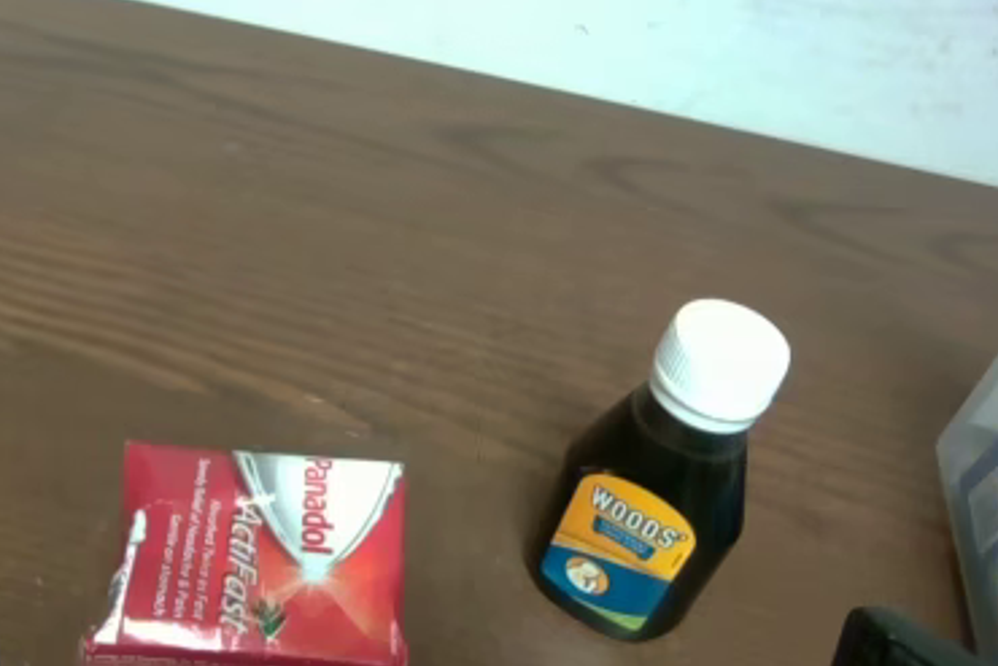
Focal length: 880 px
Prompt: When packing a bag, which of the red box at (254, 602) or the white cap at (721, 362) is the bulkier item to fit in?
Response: the red box

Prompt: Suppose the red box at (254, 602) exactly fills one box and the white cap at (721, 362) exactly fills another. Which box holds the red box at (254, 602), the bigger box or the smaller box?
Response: the bigger box

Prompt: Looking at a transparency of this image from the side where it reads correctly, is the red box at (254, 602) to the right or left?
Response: left

